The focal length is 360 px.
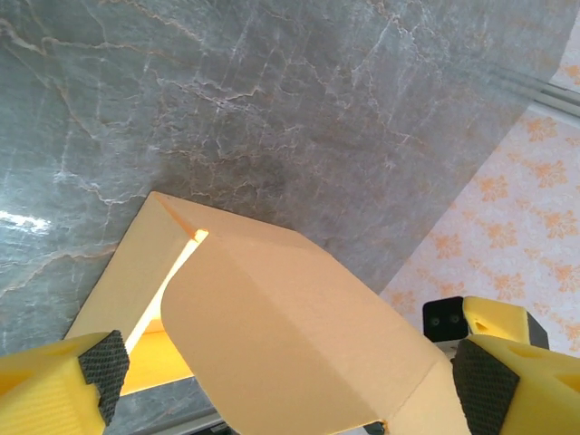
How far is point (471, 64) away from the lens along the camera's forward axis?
35.7cm

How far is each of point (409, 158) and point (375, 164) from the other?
7.0 cm

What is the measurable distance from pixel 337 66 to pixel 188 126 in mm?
105

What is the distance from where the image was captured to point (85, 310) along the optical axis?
0.614ft

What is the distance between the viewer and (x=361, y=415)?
12.1cm

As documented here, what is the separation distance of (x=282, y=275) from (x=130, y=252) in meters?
0.08

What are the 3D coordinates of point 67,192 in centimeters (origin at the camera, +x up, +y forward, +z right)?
(1.1, 14.8, -9.1)

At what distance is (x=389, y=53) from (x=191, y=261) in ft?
0.66

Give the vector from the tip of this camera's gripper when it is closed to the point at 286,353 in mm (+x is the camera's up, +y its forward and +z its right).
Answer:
(-16, 40, -1)

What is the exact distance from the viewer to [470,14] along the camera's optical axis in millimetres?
297

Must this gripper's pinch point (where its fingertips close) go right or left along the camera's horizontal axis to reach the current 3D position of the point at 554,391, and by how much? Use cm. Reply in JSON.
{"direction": "right", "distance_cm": 4.6}

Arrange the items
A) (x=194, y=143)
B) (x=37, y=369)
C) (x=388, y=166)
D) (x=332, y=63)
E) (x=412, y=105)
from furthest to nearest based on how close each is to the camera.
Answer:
(x=388, y=166) → (x=412, y=105) → (x=332, y=63) → (x=194, y=143) → (x=37, y=369)

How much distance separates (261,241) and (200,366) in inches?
3.15

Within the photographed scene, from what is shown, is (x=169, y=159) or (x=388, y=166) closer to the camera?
(x=169, y=159)

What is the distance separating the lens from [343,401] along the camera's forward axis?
124 mm

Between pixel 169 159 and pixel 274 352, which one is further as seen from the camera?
pixel 169 159

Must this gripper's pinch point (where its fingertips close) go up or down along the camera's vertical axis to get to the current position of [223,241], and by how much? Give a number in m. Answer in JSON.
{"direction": "up", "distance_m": 0.024}

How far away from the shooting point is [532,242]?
2.037 feet

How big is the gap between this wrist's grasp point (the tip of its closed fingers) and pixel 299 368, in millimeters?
43

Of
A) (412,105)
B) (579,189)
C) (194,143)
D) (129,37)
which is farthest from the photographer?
(579,189)

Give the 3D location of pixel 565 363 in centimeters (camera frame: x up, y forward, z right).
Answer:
(-3.0, 7.2, 5.7)

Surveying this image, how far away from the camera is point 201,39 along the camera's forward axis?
5.90 inches

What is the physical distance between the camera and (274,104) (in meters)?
0.20

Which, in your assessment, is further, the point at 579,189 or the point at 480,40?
the point at 579,189

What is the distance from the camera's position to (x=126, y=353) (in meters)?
0.09

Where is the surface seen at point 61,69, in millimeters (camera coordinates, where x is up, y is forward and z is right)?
(51, 122, -77)

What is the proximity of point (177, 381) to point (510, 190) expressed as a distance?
652mm
